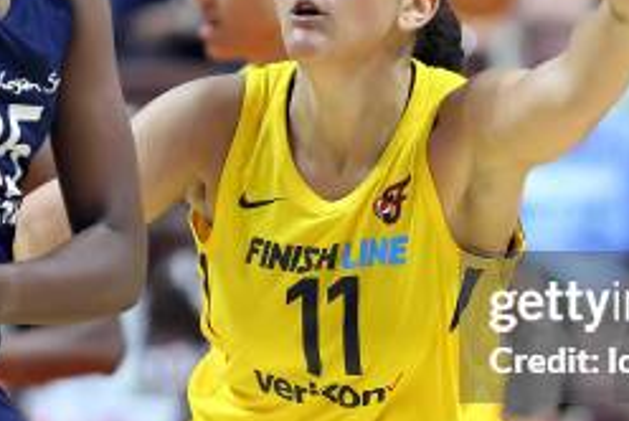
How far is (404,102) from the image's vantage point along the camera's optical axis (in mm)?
9475

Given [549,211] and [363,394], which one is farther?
[549,211]

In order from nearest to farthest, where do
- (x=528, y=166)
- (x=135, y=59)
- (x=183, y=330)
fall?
(x=528, y=166), (x=183, y=330), (x=135, y=59)

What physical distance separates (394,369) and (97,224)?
3.61ft

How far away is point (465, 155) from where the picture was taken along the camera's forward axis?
9.26 m

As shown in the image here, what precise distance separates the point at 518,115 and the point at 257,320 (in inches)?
24.5

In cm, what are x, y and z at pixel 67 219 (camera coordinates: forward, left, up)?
(895, 37, -1)

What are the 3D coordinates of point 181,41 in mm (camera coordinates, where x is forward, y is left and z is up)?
(17371, 390, 494)

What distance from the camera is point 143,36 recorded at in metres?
17.7

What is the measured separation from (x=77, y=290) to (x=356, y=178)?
1428mm

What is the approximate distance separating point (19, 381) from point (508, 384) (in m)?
0.94

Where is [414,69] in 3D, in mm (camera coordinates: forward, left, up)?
(9608, -162, 228)

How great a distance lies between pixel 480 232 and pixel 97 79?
1.11 m

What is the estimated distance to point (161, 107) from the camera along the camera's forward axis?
9.52 m

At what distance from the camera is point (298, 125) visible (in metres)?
9.56

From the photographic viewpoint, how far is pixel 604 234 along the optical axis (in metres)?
15.8

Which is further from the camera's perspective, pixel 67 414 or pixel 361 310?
pixel 67 414

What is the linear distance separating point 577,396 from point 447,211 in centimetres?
156

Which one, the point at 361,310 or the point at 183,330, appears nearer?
the point at 361,310

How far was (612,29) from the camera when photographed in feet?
28.5

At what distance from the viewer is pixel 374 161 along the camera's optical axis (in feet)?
30.8

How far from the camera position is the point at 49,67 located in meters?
8.22

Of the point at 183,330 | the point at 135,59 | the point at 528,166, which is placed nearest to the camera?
the point at 528,166
